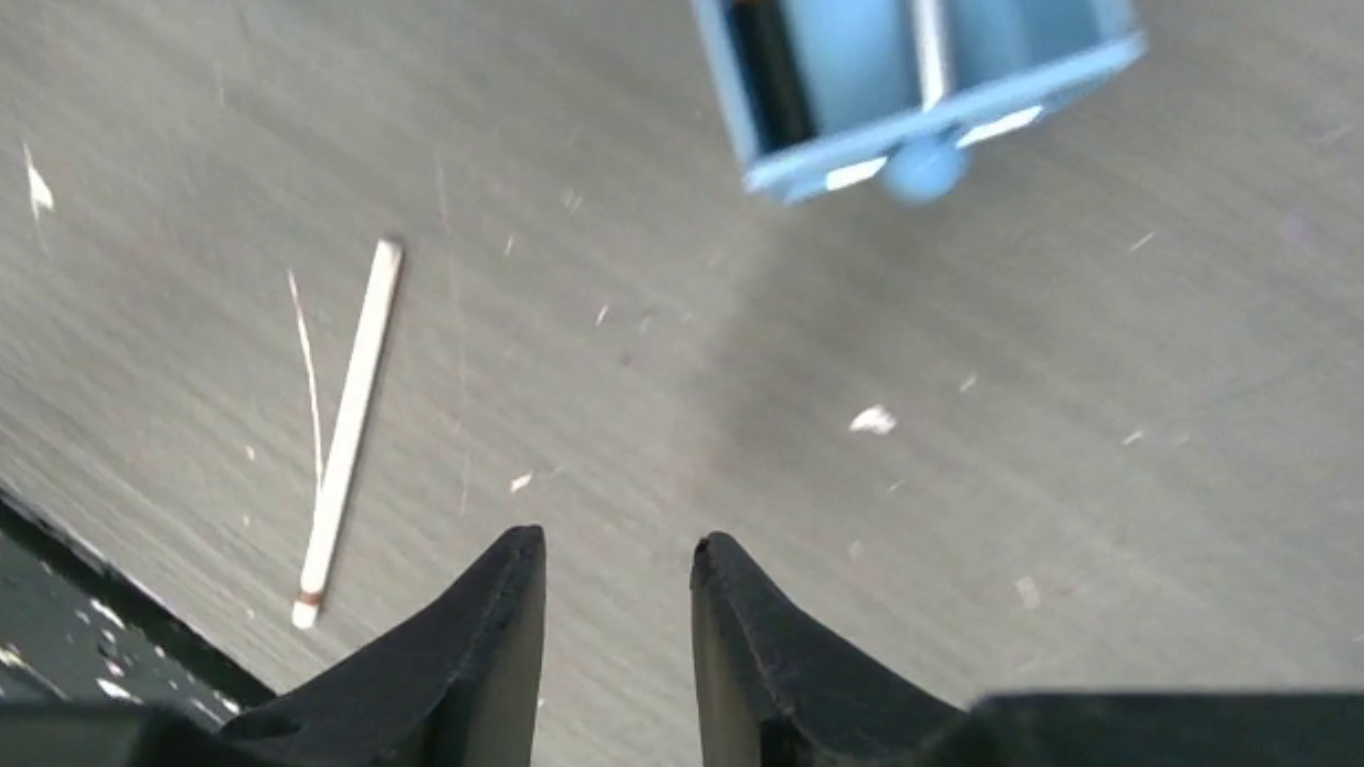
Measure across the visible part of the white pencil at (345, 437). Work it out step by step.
Real size ≈ 13.0 cm
Edge pixels: (301, 628), (391, 241)
Size in the image = √((391 − 301)² + (628 − 241)²) = 397 px
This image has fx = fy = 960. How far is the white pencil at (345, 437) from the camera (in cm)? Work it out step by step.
Distance from the camera = focal length × real size / size in the image = 960 × 13.0 / 397 = 31.4 cm
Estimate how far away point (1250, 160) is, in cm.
23.6
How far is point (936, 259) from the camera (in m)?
0.26
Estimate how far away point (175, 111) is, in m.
0.30
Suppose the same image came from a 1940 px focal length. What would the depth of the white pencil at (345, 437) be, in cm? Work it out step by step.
Distance from the camera = focal length × real size / size in the image = 1940 × 13.0 / 397 = 63.5 cm
